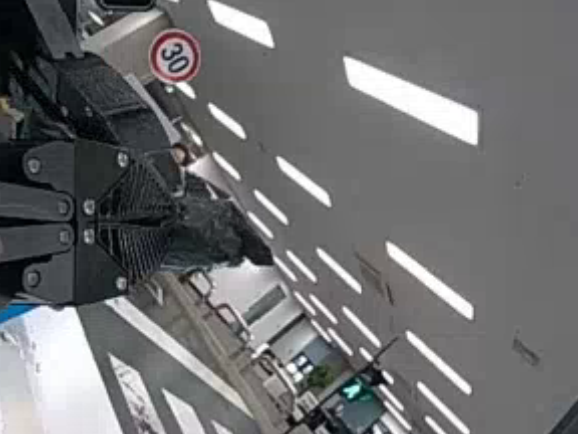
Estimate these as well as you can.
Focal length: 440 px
- deeper of the surface at (498,342) and the surface at (298,340): the surface at (298,340)
- est. distance the round red-ringed sign at (175,57) to the surface at (484,246): 3.00 metres
- extra camera distance the round red-ringed sign at (175,57) compared to the surface at (17,414): 3.34 metres
- the surface at (436,85) vs the surface at (484,246) nearer camera: the surface at (436,85)
- farther target (the surface at (71,364), the surface at (97,340)): the surface at (97,340)
- the surface at (97,340) distance from the surface at (498,342): 3.68 metres
